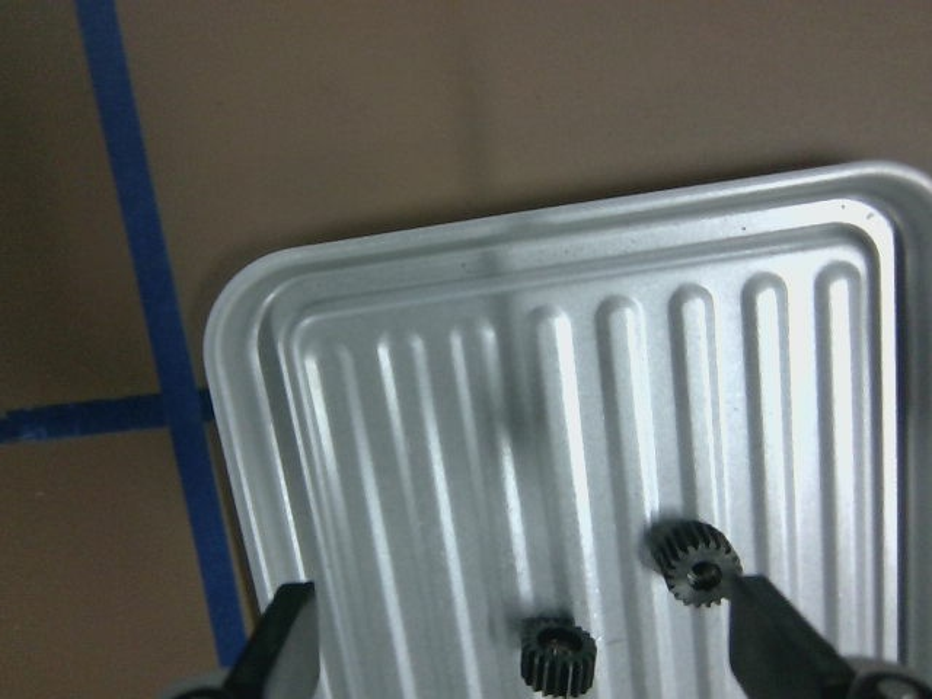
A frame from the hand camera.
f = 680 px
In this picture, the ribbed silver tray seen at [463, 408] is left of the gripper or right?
left
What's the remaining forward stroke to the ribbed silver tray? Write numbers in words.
three centimetres
